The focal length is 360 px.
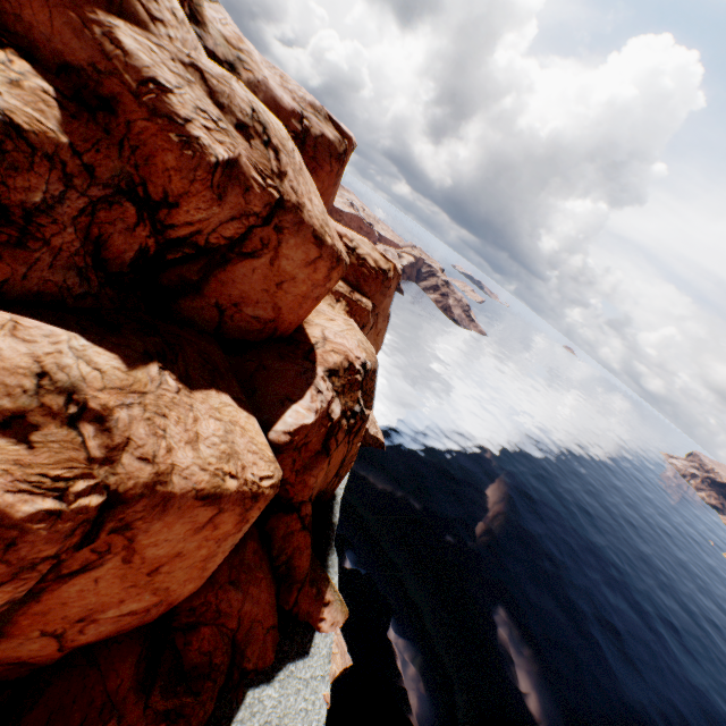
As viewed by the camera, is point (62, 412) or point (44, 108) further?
point (44, 108)

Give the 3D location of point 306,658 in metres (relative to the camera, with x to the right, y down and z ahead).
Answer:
(-3.81, 20.03, 24.61)

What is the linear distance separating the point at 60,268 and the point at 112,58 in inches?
318

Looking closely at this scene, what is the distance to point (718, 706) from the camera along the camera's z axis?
1932 inches

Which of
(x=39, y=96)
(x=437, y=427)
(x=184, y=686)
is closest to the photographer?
(x=39, y=96)

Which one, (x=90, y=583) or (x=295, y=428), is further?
(x=295, y=428)

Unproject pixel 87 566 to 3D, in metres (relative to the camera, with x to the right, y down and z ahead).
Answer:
(-9.73, 7.20, 12.84)

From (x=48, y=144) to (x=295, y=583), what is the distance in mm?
27430

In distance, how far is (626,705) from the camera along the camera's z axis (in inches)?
1555

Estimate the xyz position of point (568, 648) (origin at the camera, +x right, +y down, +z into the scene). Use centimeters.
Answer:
(2329, 3227, 4106)

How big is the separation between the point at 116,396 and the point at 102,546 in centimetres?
525

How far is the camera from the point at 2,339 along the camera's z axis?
421 inches

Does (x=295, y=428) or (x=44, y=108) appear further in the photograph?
(x=295, y=428)

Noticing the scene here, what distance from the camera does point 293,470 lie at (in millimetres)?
23391

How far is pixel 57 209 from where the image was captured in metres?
12.7

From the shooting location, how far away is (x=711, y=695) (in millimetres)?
49938

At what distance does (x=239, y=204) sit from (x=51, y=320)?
933 centimetres

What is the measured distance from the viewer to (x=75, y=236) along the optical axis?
13.6 metres

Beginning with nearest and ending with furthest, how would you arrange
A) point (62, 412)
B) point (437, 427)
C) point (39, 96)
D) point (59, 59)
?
1. point (62, 412)
2. point (39, 96)
3. point (59, 59)
4. point (437, 427)

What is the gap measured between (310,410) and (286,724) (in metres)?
18.4

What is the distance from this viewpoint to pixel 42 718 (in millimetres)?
14750

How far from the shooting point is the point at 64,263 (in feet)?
44.0

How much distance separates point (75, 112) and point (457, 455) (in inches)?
2335
